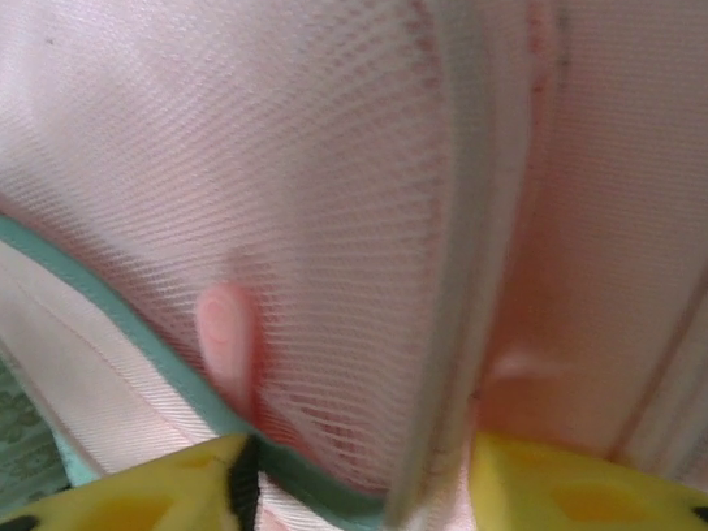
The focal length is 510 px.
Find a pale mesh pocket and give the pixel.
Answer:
[313, 211]

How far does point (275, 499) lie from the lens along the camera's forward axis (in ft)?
0.309

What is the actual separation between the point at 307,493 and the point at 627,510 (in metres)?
0.051

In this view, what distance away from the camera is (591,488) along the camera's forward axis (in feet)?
0.230

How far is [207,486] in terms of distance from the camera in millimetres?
70

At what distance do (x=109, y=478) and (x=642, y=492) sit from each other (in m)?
0.073

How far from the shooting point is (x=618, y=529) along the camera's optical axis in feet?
0.194

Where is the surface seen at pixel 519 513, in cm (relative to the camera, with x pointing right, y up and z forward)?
(2.1, -3.1, 6.3)

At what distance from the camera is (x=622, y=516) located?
65 millimetres

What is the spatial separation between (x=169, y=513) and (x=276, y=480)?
30 millimetres

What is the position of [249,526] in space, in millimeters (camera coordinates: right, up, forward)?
(-17, -42, 81)

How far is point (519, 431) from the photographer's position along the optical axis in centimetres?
8.4

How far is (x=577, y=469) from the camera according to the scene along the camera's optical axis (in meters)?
0.073

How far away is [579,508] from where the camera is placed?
70mm
